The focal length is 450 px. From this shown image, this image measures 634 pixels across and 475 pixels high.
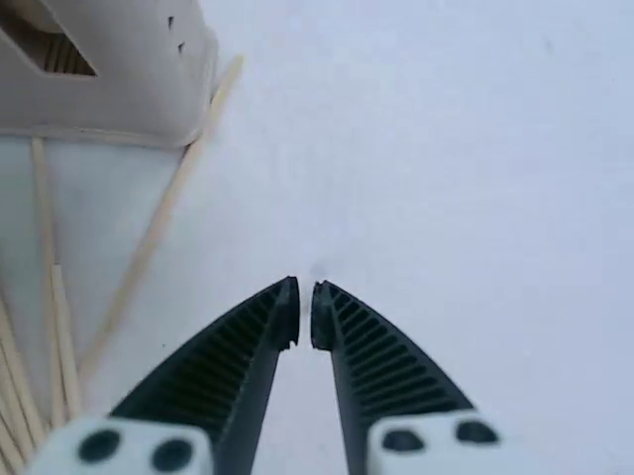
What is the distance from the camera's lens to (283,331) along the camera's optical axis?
0.125 m

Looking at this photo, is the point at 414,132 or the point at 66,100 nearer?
the point at 66,100

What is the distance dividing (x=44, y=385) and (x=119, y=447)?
0.175 meters

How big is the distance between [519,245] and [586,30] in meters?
0.132

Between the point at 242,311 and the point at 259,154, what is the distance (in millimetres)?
133

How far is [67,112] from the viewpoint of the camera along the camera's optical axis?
19.9 centimetres

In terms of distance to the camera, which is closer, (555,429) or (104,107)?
(104,107)

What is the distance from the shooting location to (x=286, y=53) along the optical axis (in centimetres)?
24.3

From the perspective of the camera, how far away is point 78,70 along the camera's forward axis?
0.548 feet

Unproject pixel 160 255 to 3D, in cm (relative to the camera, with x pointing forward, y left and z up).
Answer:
(22.4, 8.3, -0.9)

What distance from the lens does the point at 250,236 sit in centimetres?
22.8

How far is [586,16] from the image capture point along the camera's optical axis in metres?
0.255

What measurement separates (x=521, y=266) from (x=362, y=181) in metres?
0.094

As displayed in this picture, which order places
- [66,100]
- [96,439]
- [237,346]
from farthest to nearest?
[66,100] > [237,346] > [96,439]

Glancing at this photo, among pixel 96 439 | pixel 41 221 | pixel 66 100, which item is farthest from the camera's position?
pixel 41 221

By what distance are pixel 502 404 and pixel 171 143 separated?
211 millimetres

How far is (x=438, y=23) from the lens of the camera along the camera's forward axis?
0.250m

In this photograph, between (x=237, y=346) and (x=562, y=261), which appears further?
(x=562, y=261)

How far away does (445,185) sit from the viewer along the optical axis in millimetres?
238

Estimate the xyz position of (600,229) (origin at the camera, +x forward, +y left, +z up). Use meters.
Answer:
(0.239, -0.146, 0.005)

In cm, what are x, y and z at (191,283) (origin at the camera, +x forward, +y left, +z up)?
(22.3, 6.7, -2.3)

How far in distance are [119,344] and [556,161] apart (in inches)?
9.61

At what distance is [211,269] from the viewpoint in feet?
0.736
